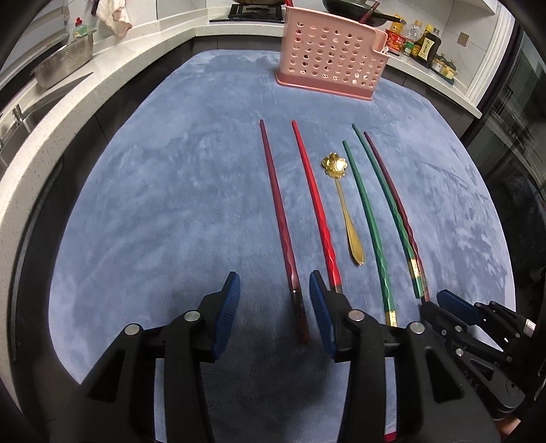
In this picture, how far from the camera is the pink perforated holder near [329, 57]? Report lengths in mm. 250
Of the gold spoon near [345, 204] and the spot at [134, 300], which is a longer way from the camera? gold spoon near [345, 204]
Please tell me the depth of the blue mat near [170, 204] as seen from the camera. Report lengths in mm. 176
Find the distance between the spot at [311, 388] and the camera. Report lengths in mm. 117
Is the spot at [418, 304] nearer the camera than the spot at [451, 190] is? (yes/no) Yes
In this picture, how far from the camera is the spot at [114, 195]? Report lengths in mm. 174
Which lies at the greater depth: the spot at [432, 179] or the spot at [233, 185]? spot at [432, 179]
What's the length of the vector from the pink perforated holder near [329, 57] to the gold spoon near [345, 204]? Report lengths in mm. 250
